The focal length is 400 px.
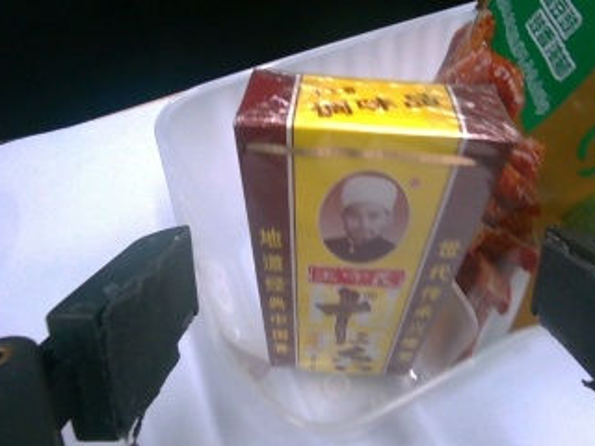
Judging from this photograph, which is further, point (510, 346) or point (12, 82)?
point (12, 82)

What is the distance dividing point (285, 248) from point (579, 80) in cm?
9.2

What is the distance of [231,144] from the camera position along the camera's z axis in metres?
0.20

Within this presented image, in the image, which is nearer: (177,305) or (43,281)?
(177,305)

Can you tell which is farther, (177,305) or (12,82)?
(12,82)

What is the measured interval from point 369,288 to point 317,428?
0.267 feet

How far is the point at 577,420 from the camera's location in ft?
0.50

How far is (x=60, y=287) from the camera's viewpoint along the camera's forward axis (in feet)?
0.79

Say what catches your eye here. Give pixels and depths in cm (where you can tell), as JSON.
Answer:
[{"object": "red packet", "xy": [502, 214], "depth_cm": 12.2}, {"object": "clear plastic tub", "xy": [205, 175]}]

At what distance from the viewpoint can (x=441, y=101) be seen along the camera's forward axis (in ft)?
0.30

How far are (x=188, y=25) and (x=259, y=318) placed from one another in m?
1.07

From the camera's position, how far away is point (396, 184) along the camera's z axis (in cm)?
9.3

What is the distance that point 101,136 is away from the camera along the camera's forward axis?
331 mm

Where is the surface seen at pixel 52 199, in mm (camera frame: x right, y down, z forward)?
(-167, -16, 290)

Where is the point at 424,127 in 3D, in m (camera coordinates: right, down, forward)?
(0.027, -0.020, 0.084)

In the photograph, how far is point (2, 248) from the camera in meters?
0.27

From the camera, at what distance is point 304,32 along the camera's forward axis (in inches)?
48.66

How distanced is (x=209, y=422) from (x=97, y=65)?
1101 millimetres
